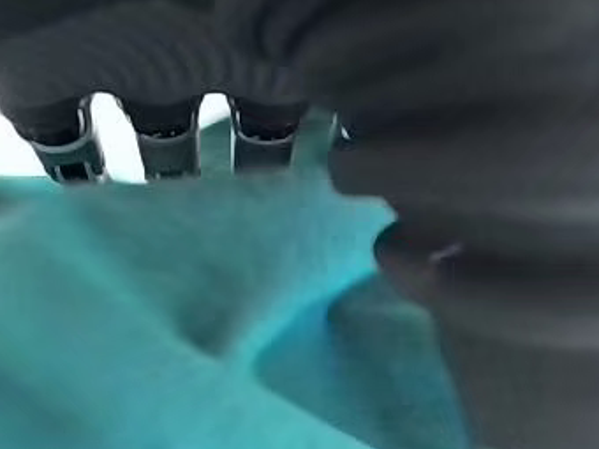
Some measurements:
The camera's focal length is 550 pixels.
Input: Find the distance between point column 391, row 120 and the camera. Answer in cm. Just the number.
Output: 6.8
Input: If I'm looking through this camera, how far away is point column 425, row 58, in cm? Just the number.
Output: 5.9
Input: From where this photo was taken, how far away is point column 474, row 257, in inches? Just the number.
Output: 2.5
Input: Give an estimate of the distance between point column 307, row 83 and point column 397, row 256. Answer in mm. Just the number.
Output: 29
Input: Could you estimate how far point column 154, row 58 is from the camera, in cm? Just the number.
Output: 9.1
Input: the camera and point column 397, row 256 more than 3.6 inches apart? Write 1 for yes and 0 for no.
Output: 0
